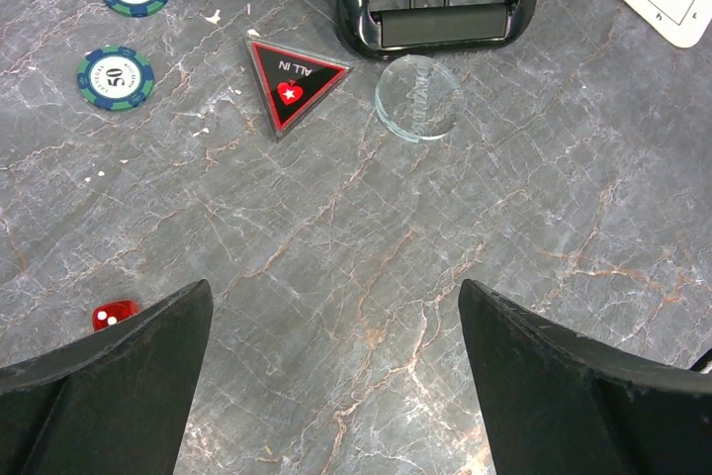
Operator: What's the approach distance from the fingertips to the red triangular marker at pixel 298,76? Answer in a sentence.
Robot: The fingertips would draw even with the red triangular marker at pixel 298,76 after a forward move of 15.9cm.
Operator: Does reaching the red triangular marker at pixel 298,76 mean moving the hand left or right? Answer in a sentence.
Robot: To reach the red triangular marker at pixel 298,76, the hand has to go left.
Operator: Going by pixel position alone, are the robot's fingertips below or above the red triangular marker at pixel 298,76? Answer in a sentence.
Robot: The robot's fingertips appear below the red triangular marker at pixel 298,76 in the photo.
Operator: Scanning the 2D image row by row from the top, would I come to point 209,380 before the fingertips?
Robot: No.
